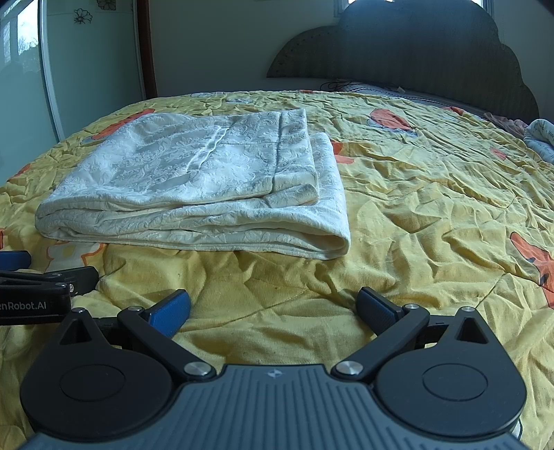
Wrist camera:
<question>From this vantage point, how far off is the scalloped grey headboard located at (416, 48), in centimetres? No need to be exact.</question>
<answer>104 centimetres, roughly.</answer>
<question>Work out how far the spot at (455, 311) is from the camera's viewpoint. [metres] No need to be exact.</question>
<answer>About 0.12 metres from the camera.</answer>
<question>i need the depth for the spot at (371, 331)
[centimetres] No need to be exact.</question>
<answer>I'd say 12 centimetres.</answer>
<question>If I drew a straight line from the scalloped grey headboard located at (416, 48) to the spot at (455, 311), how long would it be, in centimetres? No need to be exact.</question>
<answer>159 centimetres or so.</answer>
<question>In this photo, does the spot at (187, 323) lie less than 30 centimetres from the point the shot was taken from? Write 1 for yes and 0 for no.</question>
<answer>1</answer>
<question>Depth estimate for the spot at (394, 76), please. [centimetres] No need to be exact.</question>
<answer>It's about 117 centimetres away.</answer>
